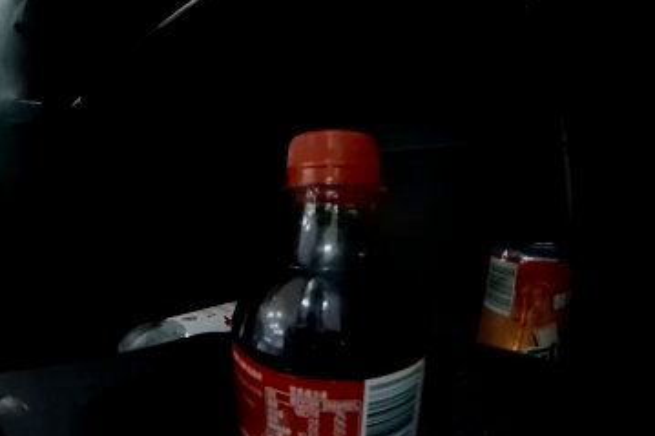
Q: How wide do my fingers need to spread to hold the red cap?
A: 1.5 cm
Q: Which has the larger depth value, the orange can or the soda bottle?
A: The orange can
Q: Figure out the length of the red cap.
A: 2.6 cm
